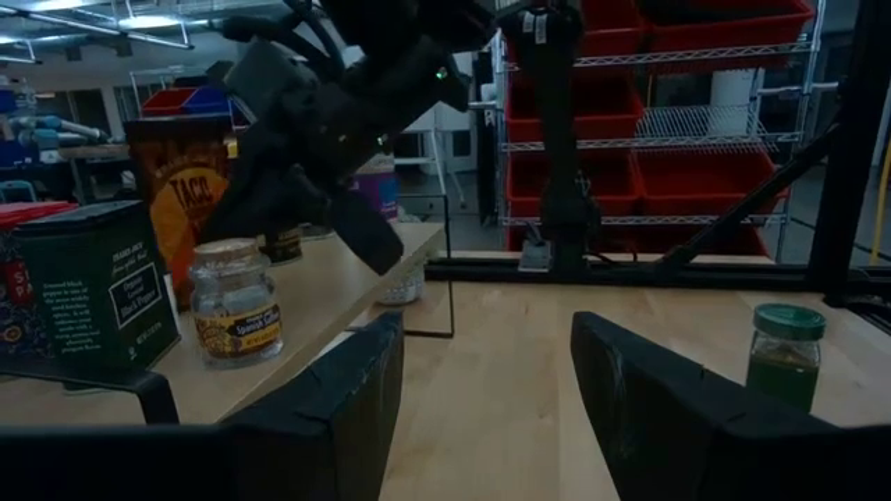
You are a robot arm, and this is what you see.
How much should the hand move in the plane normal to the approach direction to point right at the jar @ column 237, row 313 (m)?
It's 0.111 m left and 0.044 m down.
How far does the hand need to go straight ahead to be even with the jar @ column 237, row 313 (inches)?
3.7 in or so.
